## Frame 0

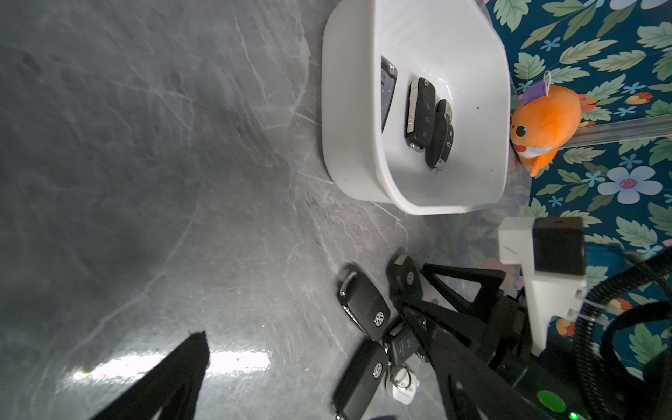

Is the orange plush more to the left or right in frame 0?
right
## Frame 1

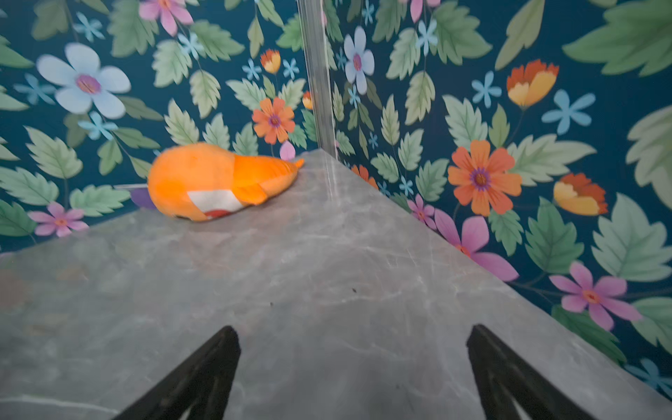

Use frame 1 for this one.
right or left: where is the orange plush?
left
